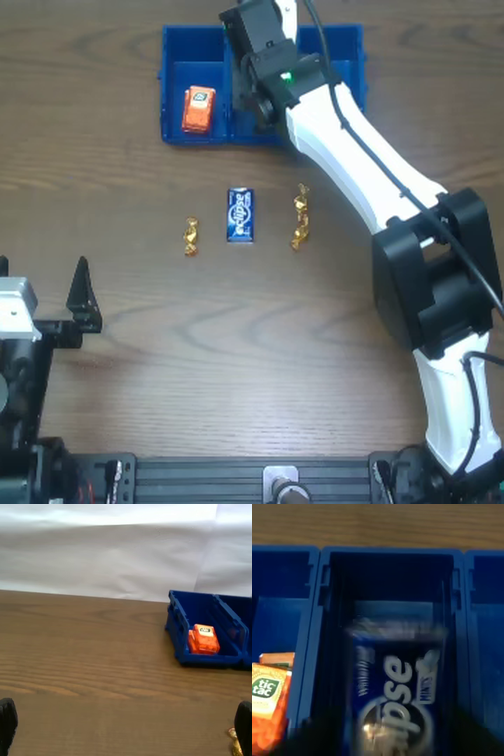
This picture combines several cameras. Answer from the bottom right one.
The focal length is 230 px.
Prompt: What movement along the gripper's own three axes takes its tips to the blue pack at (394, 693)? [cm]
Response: left by 0.1; up by 1.6; back by 1.2

